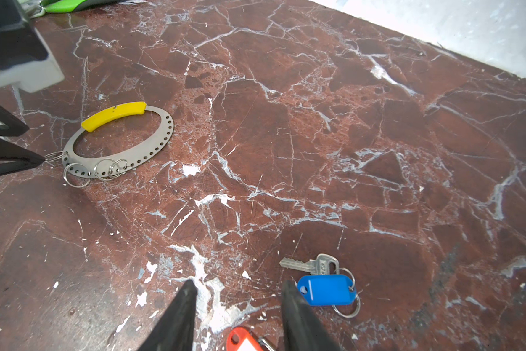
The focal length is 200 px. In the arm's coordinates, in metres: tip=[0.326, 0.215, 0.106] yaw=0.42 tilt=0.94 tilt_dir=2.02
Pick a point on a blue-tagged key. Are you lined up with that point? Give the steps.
Blue-tagged key: pixel (325, 289)
Spot straight below the gripper: (237, 287)
Offset right in the picture ~ 0.075 m
Offset up in the picture ~ -0.003 m
Picture right, in the arm's axes = (cos(yaw), sin(yaw)) = (cos(0.42), sin(0.42)) = (0.913, 0.408)
Picture up, in the arm's axes = (-sin(yaw), cos(yaw)) = (-0.408, 0.913)
Move = offset right * picture right + offset up * picture up = 0.075 * (0.913, 0.408) + (-0.003) * (-0.408, 0.913) = (0.070, 0.028) m
Target = tip + move = (0.326, 0.215) + (0.070, 0.028) = (0.396, 0.243) m
Length of the move = sqrt(0.070**2 + 0.028**2) = 0.075 m
Lined up (within 0.02 m)? 0.075 >= 0.02, so no
